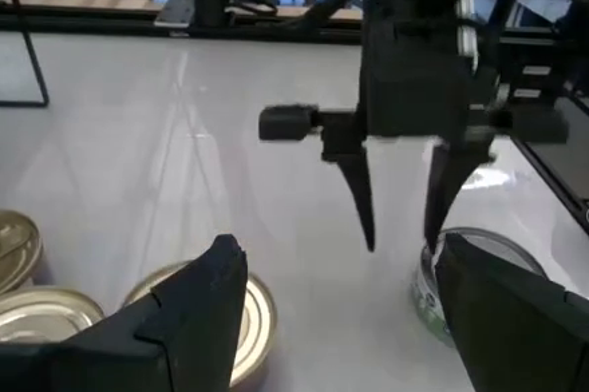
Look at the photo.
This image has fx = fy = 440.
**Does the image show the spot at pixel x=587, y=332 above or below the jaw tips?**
below

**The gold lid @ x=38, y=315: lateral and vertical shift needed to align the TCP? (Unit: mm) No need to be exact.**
150mm to the left, 89mm down

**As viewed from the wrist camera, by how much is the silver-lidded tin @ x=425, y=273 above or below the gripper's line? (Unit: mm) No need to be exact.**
99mm down

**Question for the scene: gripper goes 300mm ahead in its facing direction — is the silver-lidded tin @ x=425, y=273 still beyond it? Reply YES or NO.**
NO

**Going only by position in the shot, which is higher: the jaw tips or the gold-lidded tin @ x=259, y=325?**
the jaw tips

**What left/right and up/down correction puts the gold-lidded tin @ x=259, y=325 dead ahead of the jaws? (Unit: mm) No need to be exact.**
33mm to the left, 97mm down

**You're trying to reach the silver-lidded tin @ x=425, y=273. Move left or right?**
right

